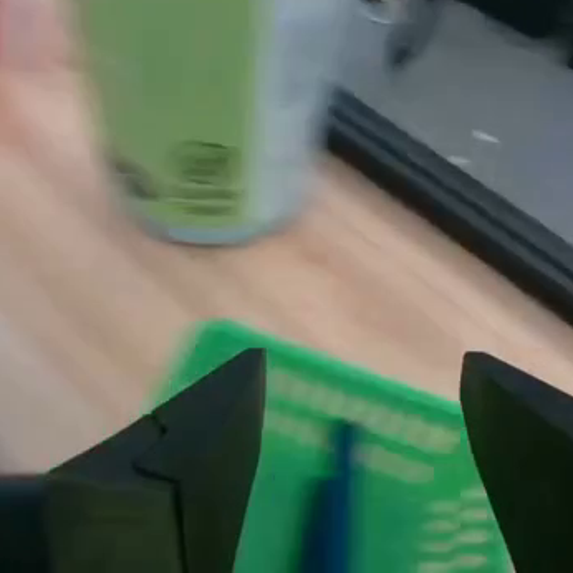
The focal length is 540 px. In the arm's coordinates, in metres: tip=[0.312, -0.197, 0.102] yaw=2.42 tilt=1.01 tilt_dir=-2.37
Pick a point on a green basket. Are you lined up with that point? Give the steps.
Green basket: pixel (298, 421)
Spot straight below the gripper: (311, 509)
Gap right in the picture ≈ -0.007 m
Gap up in the picture ≈ 0.027 m
Picture right, in the arm's axes = (cos(yaw), sin(yaw)) = (cos(2.42), sin(2.42)) = (-0.751, 0.661)
Picture up, in the arm's axes = (-sin(yaw), cos(yaw)) = (-0.661, -0.751)
Move = gap right · picture right + gap up · picture up = -0.007 · (-0.751, 0.661) + 0.027 · (-0.661, -0.751) = (-0.013, -0.025) m
New position = tip + move = (0.312, -0.197) + (-0.013, -0.025) = (0.299, -0.222) m
Length of the move = √((-0.013)² + (-0.025)²) = 0.028 m
Lined up (within 0.02 m)? 0.028 ≥ 0.02, so no
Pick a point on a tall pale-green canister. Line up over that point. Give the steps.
Tall pale-green canister: pixel (196, 91)
Spot straight below the gripper: (311, 509)
Gap right in the picture ≈ -0.055 m
Gap up in the picture ≈ 0.121 m
Picture right, in the arm's axes = (cos(yaw), sin(yaw)) = (cos(2.42), sin(2.42)) = (-0.751, 0.661)
Picture up, in the arm's axes = (-sin(yaw), cos(yaw)) = (-0.661, -0.751)
Move = gap right · picture right + gap up · picture up = -0.055 · (-0.751, 0.661) + 0.121 · (-0.661, -0.751) = (-0.039, -0.127) m
New position = tip + move = (0.312, -0.197) + (-0.039, -0.127) = (0.273, -0.324) m
Length of the move = √((-0.039)² + (-0.127)²) = 0.133 m
Lined up before moving (within 0.02 m)? 0.133 ≥ 0.02, so no
